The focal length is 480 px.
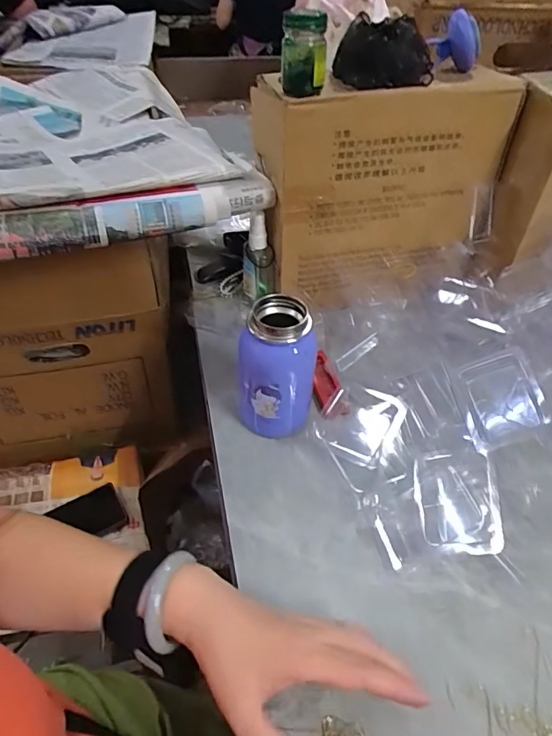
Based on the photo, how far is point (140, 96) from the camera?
90.9 centimetres

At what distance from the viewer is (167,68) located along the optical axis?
1.43 m

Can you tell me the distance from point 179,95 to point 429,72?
46.72 inches

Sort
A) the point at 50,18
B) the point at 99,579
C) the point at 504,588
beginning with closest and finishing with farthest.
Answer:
the point at 99,579 < the point at 504,588 < the point at 50,18

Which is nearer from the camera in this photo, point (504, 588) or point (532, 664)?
point (532, 664)

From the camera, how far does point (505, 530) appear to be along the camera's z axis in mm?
442

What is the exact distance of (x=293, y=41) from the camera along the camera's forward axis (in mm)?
464

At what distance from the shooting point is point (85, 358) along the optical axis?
2.376 ft

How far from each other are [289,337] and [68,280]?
0.36 m

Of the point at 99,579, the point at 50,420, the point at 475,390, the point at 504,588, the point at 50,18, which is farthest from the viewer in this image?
the point at 50,18

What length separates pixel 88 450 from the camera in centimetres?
86.1

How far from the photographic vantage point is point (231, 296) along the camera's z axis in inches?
27.56

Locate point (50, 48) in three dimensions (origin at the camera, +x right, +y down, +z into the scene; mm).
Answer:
(-586, -828, 1253)

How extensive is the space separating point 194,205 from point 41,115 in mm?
482

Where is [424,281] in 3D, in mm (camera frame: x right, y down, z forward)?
(198, -115, 642)

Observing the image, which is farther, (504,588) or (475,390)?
(475,390)

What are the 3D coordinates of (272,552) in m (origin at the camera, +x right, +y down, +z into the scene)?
(-0.003, 0.163, 0.428)

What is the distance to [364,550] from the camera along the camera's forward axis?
425 millimetres

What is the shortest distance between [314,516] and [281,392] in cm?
11.9

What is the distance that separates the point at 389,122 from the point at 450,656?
1.664 feet

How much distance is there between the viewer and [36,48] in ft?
4.14

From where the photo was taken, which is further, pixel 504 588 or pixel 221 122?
pixel 221 122

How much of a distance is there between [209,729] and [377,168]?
63.8 cm
